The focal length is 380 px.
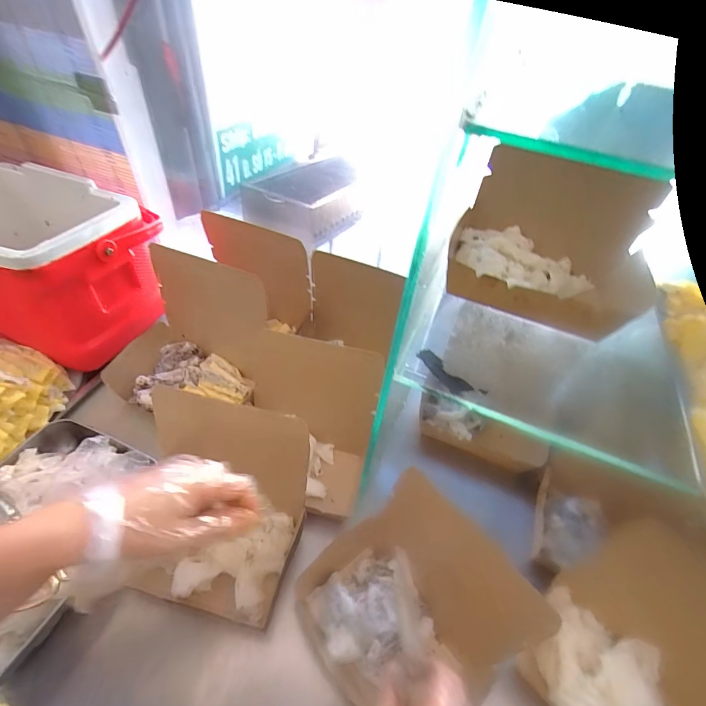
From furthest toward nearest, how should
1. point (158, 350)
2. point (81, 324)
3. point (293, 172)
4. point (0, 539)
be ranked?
1. point (293, 172)
2. point (158, 350)
3. point (81, 324)
4. point (0, 539)

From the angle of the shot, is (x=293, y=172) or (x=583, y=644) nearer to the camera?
(x=583, y=644)

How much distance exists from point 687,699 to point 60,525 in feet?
2.029

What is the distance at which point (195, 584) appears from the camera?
41.2 centimetres

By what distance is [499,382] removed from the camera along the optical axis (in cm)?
34.0

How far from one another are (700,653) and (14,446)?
843 mm

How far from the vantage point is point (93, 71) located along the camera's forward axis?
1.701 ft

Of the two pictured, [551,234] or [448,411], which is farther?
[448,411]

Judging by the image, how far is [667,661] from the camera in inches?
16.54

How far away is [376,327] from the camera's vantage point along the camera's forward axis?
68.6 centimetres

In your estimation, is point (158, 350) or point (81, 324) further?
point (158, 350)

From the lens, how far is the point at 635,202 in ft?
1.272

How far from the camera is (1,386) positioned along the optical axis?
47.0cm

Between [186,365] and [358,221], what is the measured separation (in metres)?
1.253

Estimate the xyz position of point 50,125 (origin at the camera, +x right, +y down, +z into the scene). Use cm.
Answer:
(-48.3, -36.3, 60.4)

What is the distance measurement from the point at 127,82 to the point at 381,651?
41.41 inches

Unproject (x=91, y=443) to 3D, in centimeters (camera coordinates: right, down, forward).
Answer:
(-32.2, 11.1, 46.6)

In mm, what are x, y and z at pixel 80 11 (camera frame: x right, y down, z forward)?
(-352, -442, 489)

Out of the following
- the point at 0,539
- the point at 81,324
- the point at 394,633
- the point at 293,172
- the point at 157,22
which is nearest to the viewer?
the point at 0,539

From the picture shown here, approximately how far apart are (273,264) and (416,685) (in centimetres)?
56.6

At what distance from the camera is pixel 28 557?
0.258 m

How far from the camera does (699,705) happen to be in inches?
15.22

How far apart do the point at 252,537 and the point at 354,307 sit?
0.385 metres
